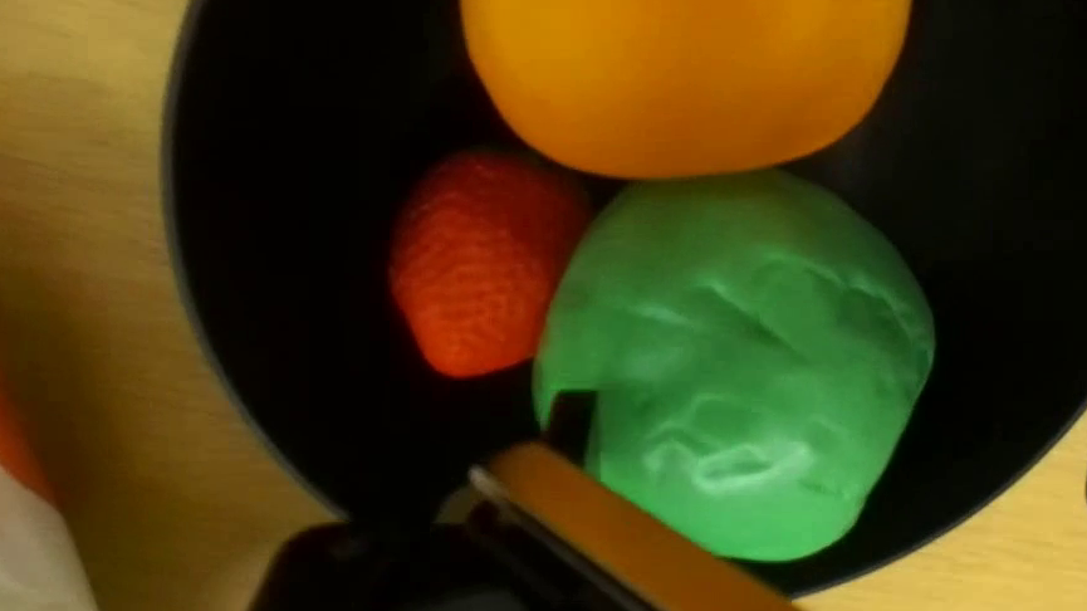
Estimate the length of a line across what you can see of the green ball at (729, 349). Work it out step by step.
True size ≈ 6.8 cm
Edges: (569, 260), (898, 443)
Apparent size = sqrt((898 - 569)^2 + (443 - 260)^2) = 376 px
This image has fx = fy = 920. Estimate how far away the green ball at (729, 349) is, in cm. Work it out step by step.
Distance = focal length * true size / apparent size = 920 * 6.8 / 376 = 16.6 cm
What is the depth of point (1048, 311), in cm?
19.4
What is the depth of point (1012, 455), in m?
0.192
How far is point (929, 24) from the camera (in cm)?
19.6
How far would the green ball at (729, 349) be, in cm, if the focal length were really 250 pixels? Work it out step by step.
Distance = focal length * true size / apparent size = 250 * 6.8 / 376 = 4.5 cm
